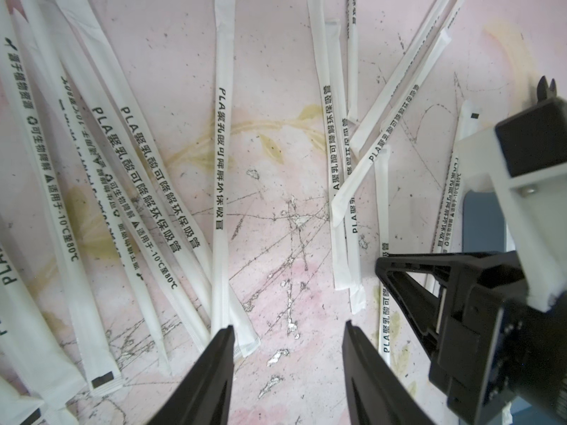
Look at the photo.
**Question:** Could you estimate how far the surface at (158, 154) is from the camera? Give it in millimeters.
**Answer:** 154

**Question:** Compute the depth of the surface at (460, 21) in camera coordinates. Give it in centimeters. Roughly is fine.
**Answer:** 26

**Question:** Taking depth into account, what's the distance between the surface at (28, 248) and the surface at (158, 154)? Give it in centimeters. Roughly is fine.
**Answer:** 8

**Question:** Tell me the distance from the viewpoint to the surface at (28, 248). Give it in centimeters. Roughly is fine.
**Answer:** 13

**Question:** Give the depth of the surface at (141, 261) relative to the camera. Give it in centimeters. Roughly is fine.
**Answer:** 15

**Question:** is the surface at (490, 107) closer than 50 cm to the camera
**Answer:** yes

